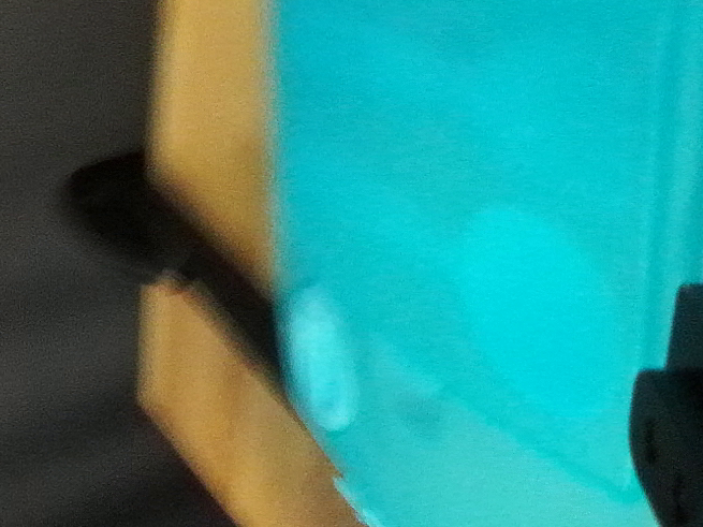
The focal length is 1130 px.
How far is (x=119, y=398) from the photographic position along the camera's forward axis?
821mm

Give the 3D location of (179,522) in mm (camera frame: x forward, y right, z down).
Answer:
(928, -143, 215)

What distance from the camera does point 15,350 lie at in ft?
2.453

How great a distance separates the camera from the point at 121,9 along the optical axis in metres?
0.658

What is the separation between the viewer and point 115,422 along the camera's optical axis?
0.831 m

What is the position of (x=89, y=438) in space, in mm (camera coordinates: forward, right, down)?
(826, -194, 130)

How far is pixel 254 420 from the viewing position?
0.576 metres

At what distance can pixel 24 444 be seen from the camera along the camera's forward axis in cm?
79.2

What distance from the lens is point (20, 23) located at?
0.627 metres

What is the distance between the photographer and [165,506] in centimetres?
90.9

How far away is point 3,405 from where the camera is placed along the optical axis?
76.7 centimetres

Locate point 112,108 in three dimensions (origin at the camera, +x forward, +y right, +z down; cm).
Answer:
(69.0, -14.8, -9.5)
